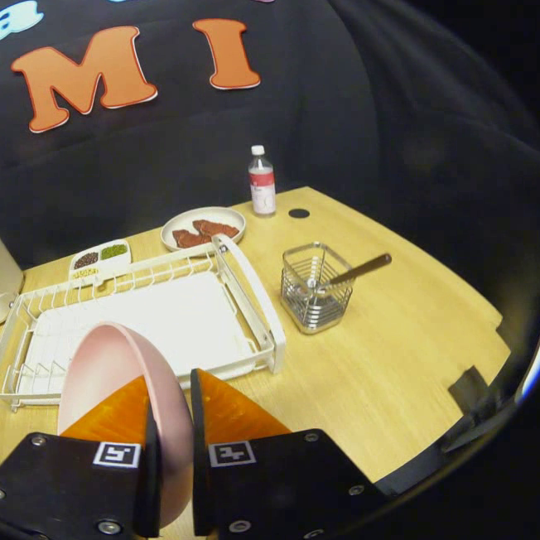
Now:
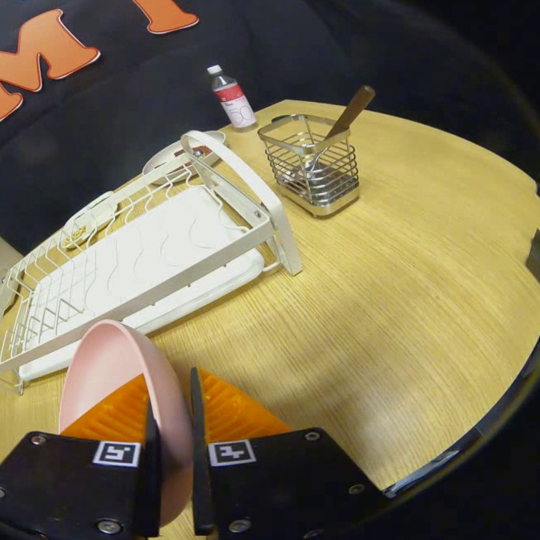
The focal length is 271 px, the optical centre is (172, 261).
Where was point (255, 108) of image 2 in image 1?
[278, 192]
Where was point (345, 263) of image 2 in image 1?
[311, 372]
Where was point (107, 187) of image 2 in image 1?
[122, 233]
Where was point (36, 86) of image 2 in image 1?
[86, 108]
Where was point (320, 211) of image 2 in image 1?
[307, 329]
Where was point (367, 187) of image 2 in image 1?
[349, 313]
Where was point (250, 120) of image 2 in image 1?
[271, 208]
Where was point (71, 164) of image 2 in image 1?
[92, 197]
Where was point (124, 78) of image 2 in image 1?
[171, 129]
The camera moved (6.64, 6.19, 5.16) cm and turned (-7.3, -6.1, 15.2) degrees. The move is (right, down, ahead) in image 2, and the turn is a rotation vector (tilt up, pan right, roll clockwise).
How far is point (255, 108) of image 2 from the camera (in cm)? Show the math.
Same point in image 1: (278, 192)
Lens distortion: too large to triangulate
Estimated depth ≈ 62.2 cm
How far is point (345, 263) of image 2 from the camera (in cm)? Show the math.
Same point in image 1: (311, 372)
Lens distortion: too large to triangulate
Estimated depth ≈ 20.2 cm
